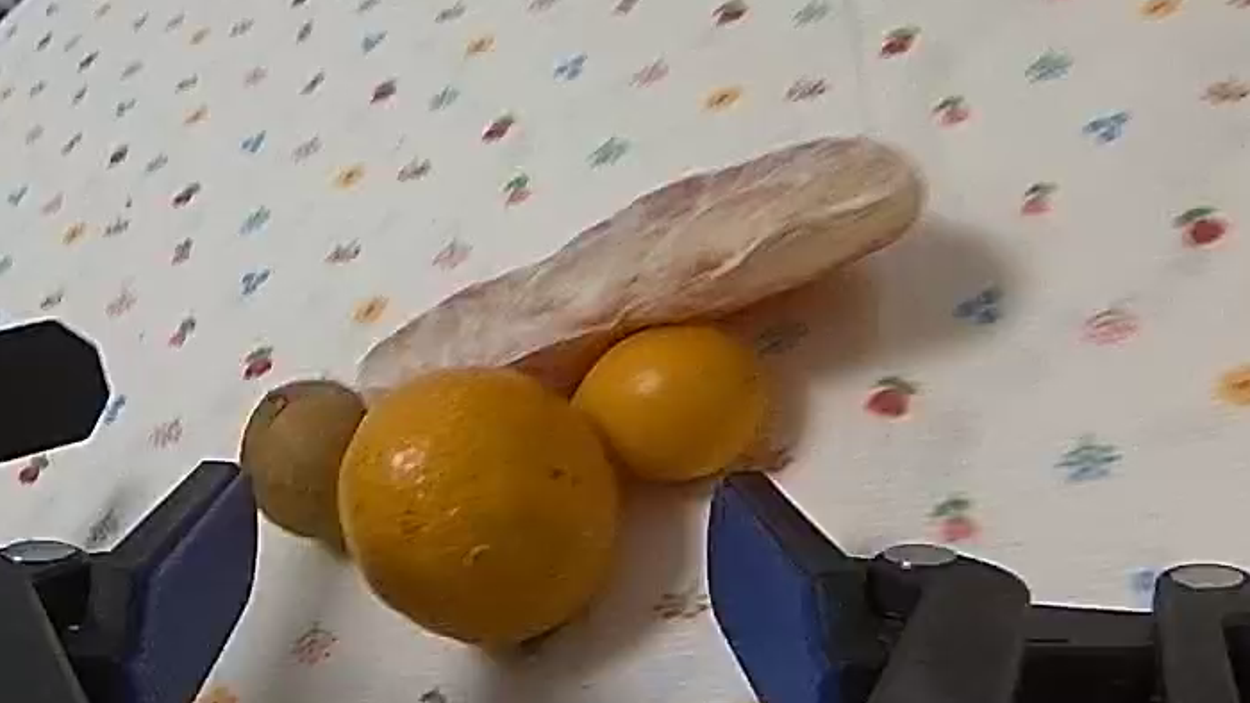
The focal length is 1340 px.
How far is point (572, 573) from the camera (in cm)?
17.3
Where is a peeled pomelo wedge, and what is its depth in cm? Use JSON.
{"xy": [656, 264], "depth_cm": 19.3}
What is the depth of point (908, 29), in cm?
25.4
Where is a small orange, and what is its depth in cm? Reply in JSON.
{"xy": [677, 402], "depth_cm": 18.4}
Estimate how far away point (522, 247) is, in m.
0.258
